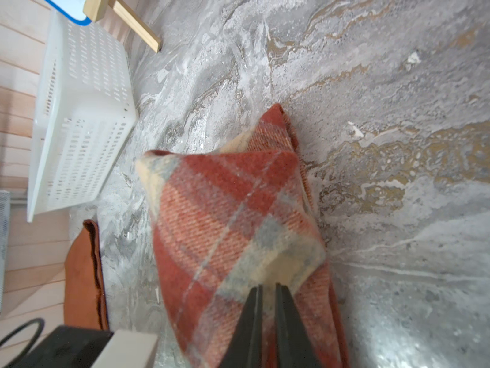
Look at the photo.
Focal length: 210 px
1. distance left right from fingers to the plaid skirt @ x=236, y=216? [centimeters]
left by 2.0
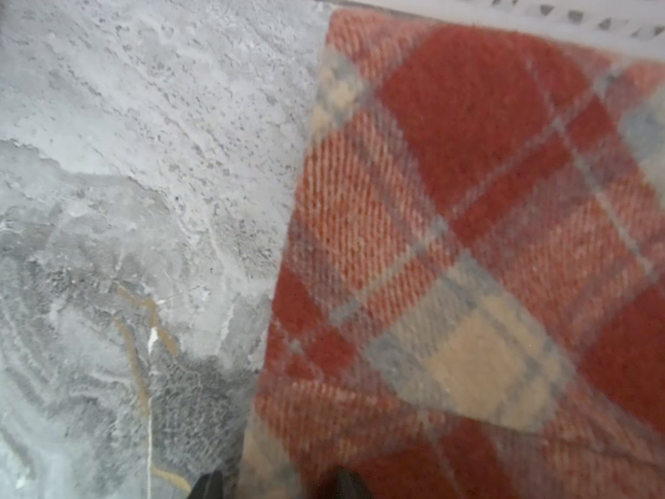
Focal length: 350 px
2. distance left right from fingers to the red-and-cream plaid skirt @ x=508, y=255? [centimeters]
right by 6.5
